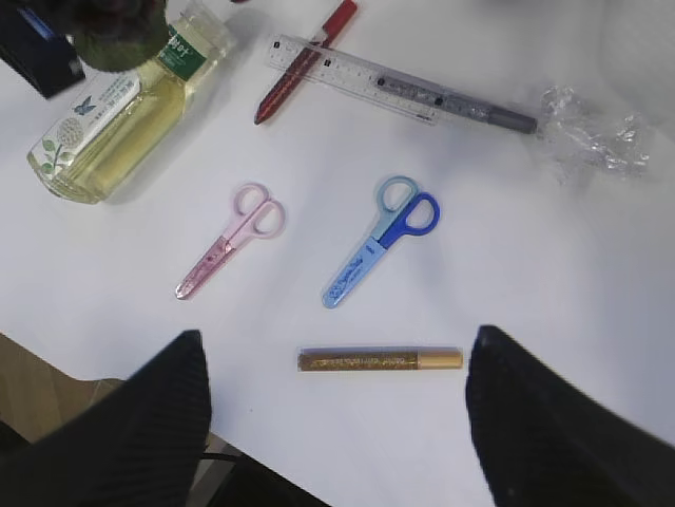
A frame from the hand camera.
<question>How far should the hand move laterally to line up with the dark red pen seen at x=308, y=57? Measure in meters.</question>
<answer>0.015 meters to the left</answer>
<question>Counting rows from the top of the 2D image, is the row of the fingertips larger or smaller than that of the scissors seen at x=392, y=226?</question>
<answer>Larger</answer>
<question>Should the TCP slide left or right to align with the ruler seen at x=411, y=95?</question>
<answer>Right</answer>
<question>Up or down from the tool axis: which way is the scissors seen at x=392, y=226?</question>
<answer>Down</answer>
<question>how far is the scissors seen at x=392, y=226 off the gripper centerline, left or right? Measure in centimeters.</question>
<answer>5.2 centimeters to the right</answer>
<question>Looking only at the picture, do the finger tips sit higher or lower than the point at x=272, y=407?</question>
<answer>Higher</answer>
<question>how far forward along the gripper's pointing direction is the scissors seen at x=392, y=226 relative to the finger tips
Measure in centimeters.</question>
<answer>Approx. 27.9 centimeters</answer>
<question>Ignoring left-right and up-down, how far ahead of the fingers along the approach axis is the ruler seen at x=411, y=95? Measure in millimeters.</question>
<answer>Approx. 322 millimeters</answer>
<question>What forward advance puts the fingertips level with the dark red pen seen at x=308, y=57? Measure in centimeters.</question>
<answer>Approx. 36.5 centimeters</answer>
